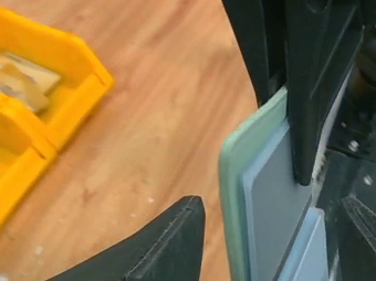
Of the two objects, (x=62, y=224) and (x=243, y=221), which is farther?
(x=62, y=224)

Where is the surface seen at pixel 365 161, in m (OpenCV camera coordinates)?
(0.234, 0.028, 0.604)

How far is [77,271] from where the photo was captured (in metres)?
0.088

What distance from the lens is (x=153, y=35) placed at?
2.333 feet

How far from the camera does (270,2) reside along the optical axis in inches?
6.78

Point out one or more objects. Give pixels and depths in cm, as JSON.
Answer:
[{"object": "card holder", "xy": [278, 205], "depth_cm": 17.6}]

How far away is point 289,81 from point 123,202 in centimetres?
40.3

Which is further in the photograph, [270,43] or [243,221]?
[270,43]

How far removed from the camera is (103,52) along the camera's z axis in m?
0.685

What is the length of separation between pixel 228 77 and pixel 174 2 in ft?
0.555

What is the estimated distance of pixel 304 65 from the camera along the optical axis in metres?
0.174

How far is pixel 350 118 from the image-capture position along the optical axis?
0.637 metres

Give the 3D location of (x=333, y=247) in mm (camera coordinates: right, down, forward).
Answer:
(168, 124, 531)

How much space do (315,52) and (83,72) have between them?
1.548 feet

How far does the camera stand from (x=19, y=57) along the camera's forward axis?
647mm

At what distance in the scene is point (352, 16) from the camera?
0.200m

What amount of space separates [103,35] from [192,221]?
0.606 m

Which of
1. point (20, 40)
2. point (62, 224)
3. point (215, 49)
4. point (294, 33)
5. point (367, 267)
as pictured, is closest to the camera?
point (367, 267)
